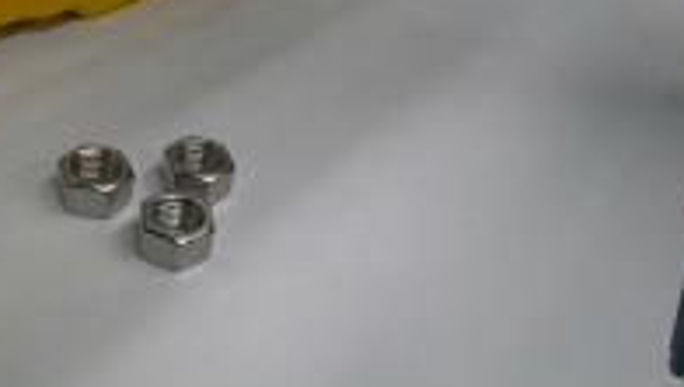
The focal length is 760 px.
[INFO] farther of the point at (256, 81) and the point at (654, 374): the point at (256, 81)
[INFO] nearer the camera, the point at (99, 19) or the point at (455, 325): the point at (455, 325)
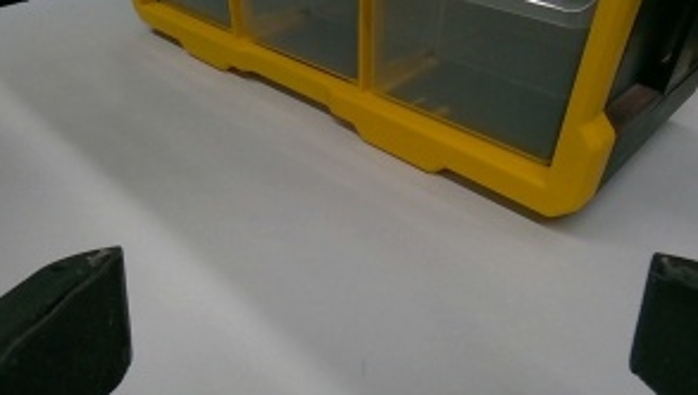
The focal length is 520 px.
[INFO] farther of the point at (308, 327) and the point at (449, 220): the point at (449, 220)
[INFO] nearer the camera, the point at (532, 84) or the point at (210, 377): the point at (210, 377)
